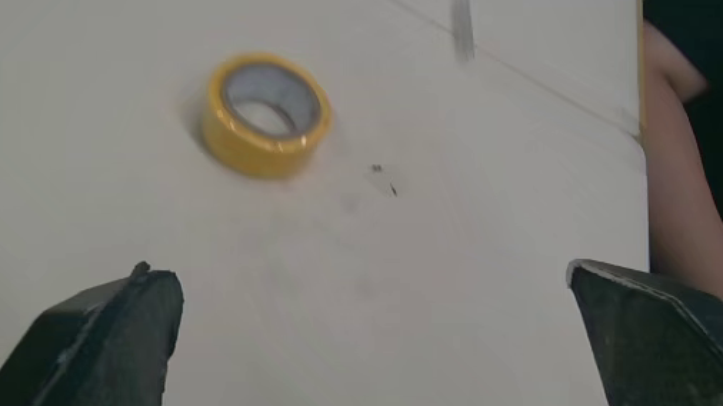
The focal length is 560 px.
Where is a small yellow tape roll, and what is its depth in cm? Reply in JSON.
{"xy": [259, 77], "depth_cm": 21.4}
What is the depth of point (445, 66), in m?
0.296
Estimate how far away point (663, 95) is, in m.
0.482
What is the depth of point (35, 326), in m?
0.068
